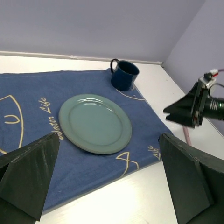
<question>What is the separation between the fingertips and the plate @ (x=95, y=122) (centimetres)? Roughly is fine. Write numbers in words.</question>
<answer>forty centimetres</answer>
